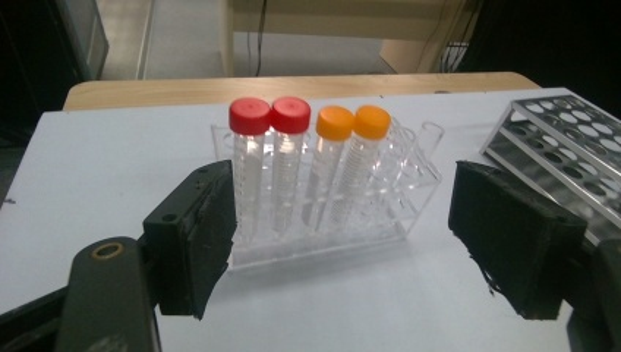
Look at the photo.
In camera-relative terms, what left/right, up/down and forward/back movement carries the red cap at pixel column 249, row 109 to the position of the orange cap at pixel column 334, row 119? Answer: 1.7 inches right, 0.1 inches down, 0.6 inches forward
The orange cap at pixel column 334, row 119 wider than 0.3 inches? Answer: Yes
Looking at this image, is the red cap at pixel column 249, row 109 narrow enough for a gripper whose fingers open to 1.6 inches? Answer: Yes
